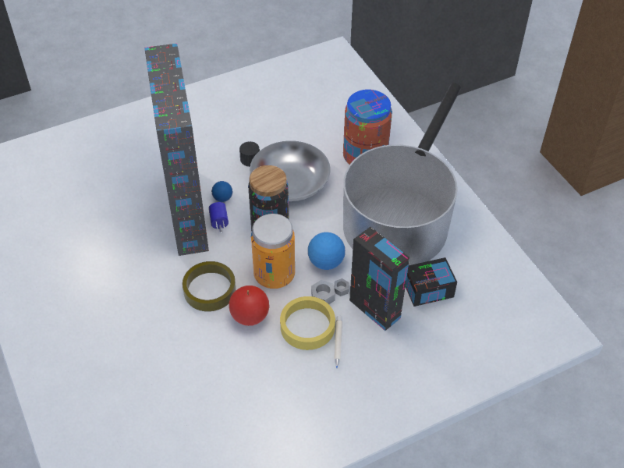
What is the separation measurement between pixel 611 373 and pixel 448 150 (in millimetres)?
948

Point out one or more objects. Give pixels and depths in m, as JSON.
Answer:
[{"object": "box", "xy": [378, 278], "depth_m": 1.410}]

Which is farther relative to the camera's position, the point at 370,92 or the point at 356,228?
the point at 370,92

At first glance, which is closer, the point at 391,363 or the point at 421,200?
the point at 391,363

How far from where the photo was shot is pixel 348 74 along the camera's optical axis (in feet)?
6.30

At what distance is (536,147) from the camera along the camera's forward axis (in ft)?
9.92

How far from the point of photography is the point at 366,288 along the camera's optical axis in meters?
1.46

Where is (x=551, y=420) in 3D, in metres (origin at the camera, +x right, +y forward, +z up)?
(0.639, 2.359, -0.498)

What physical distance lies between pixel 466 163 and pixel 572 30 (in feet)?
2.88

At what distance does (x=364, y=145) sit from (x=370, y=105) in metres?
0.08

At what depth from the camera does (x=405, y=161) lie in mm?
1641

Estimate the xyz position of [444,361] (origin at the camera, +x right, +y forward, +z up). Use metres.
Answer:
(0.217, 1.455, -0.210)

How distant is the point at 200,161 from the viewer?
1.75 m

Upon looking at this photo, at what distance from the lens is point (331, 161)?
174.9cm

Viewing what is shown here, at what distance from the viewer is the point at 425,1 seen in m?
2.77

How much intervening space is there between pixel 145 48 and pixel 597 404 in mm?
1589

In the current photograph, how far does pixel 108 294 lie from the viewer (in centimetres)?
153.9

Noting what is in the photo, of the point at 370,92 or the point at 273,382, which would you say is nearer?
the point at 273,382
